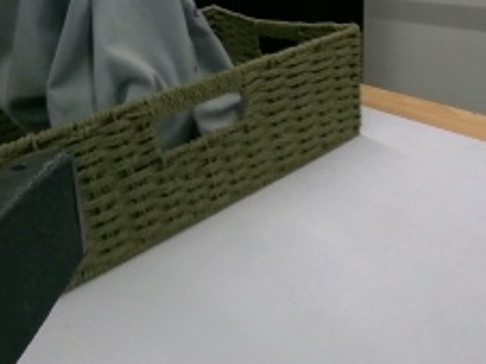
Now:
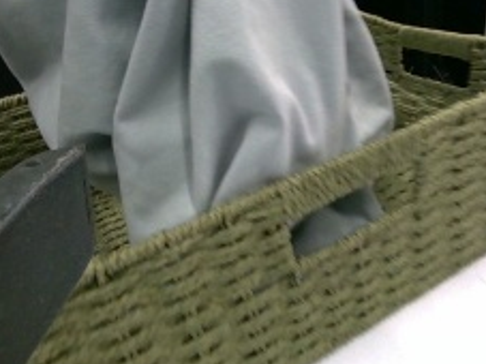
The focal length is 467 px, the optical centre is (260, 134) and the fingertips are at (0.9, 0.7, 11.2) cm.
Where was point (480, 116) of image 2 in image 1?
[282, 64]
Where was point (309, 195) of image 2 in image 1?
[166, 105]
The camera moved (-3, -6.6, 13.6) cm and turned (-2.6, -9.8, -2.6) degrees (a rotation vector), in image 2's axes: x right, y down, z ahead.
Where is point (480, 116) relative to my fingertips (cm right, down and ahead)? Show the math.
In image 1: (282, 64)
Lens distortion: small
With the camera's turn undone = (282, 64) rotated by (2.6, 9.8, 2.6) degrees = (368, 43)
Parallax in x = 368 − 480 = -112 px
Pixels from centre = 368 − 260 = 108 px
Depth = (focal length × move right − pixels from centre × move ahead) / parallax = (467 × (-3) − 108 × 13.6) / (-112) = (-1401 − 1468.8) / (-112) = -2869.8 / (-112) = 25.6 cm
Right of the camera = (x − centre x) × depth / focal length = (480 − 260) × 25.6 / 467 = 12.1 cm
Down from the camera = (y − centre y) × depth / focal length = (116 − 134) × 25.6 / 467 = -1.0 cm
Offset = (right, down, depth) − fingertips = (12.1, -1.0, 25.6) − (0.9, 0.7, 11.2) = (11.2, -1.7, 14.4) cm
If I closed now, would that point be between the fingertips? no
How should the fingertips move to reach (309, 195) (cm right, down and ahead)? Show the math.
In image 1: (166, 105)
Lens distortion: small
With the camera's turn undone = (166, 105) rotated by (2.6, 9.8, 2.6) degrees = (249, 82)
Parallax in y = 82 − 195 = -113 px
Pixels from centre = 82 − 134 = -52 px
Depth = (focal length × move down − pixels from centre × move ahead) / parallax = (467 × (-6.6) − (-52) × 13.6) / (-113) = (-3082.2 − (-707.2)) / (-113) = -2375 / (-113) = 21.0 cm
Right of the camera = (x − centre x) × depth / focal length = (309 − 260) × 21.0 / 467 = 2.2 cm
Down from the camera = (y − centre y) × depth / focal length = (195 − 134) × 21.0 / 467 = 2.7 cm
Offset = (right, down, depth) − fingertips = (2.2, 2.7, 21.0) − (0.9, 0.7, 11.2) = (1.3, 2.0, 9.8) cm
If I closed now, would that point be between the fingertips? no
